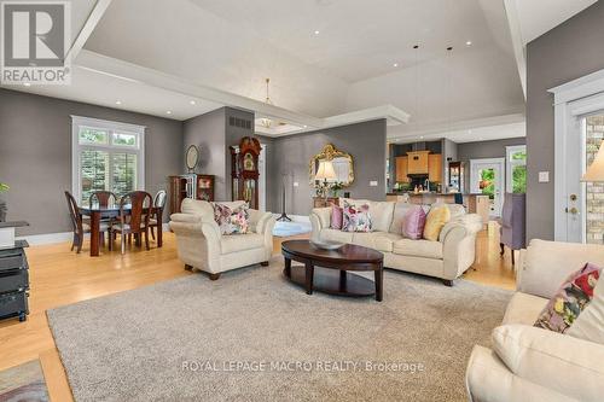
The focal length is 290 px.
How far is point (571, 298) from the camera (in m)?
1.094
